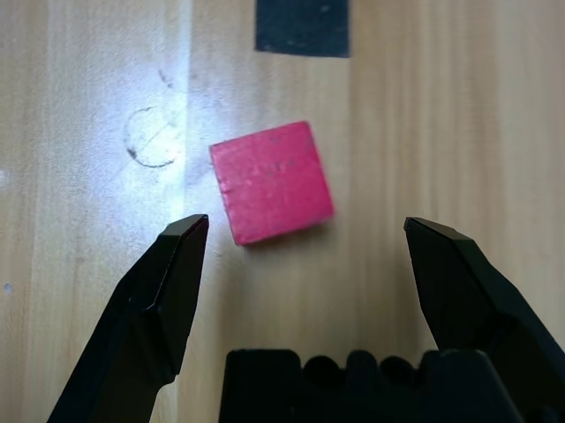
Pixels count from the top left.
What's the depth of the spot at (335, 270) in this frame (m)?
0.171 meters
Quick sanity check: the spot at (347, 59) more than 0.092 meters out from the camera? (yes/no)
yes
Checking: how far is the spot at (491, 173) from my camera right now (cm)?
18.1 centimeters
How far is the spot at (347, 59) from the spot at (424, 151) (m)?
0.063 meters
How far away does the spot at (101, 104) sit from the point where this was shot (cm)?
17.1 centimeters
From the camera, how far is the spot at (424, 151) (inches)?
7.1 inches
